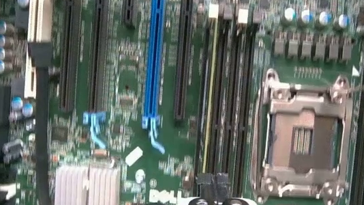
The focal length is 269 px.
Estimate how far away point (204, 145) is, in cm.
20.1
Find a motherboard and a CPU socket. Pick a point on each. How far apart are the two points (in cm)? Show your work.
Motherboard: pixel (128, 96), depth ≈ 20.0 cm
CPU socket: pixel (304, 133), depth ≈ 20.4 cm
Difference across the image ≈ 13.6 cm
Depth difference = 20.4 − 20.0 = 0.4 cm
Distance = √(difference across the image² + depth difference²) = √(13.6² + 0.4²) = 13.6 cm
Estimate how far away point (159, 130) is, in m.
0.20
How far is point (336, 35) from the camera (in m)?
0.20
